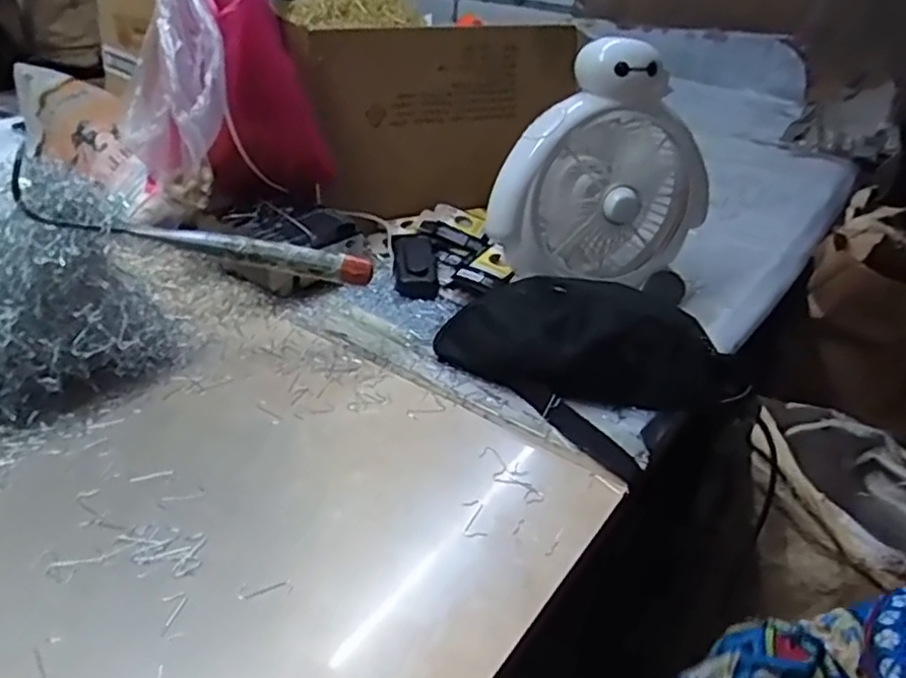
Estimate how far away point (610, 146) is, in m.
0.701
